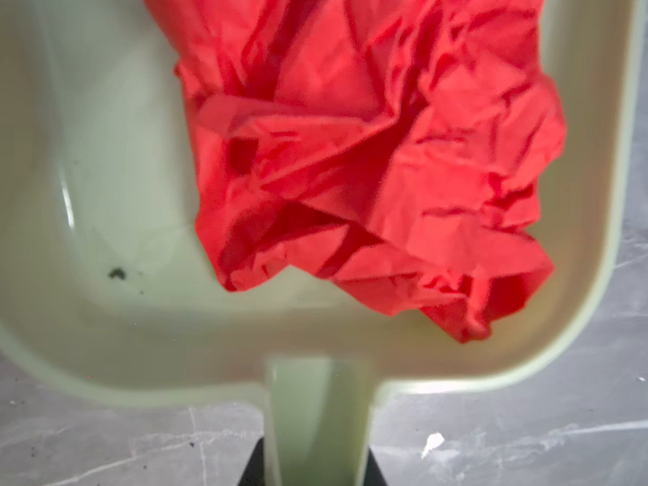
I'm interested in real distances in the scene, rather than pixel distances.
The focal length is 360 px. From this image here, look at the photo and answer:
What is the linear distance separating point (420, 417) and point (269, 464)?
0.382 ft

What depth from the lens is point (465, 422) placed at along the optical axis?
0.169m

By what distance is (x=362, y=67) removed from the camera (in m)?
0.065

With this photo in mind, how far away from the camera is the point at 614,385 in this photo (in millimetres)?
176

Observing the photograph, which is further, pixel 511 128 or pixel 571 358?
pixel 571 358

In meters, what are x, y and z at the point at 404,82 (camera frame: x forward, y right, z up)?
(0.065, 0.014, 0.026)

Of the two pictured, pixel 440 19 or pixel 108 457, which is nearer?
pixel 440 19

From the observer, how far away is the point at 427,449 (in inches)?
6.64

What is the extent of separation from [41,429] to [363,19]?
0.184m

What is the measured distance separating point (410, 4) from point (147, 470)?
183 millimetres

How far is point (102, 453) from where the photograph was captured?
14.9cm

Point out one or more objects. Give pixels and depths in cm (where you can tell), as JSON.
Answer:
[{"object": "pale green dustpan", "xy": [3, 186]}, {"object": "paper scraps", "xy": [366, 129], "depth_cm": 6.4}]

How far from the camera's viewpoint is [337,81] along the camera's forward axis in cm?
6.5

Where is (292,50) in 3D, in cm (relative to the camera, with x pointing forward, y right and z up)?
(6.5, -0.6, 3.2)

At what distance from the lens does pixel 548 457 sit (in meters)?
0.178

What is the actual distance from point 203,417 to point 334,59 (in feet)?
0.473

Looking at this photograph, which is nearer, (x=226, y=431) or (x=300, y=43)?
(x=300, y=43)

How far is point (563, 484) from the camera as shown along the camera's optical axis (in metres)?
0.182
